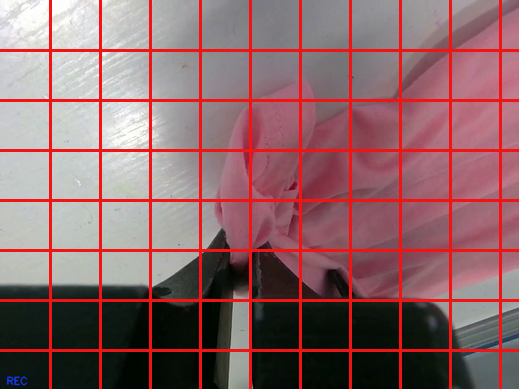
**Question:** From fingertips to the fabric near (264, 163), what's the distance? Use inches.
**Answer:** About 1.5 in

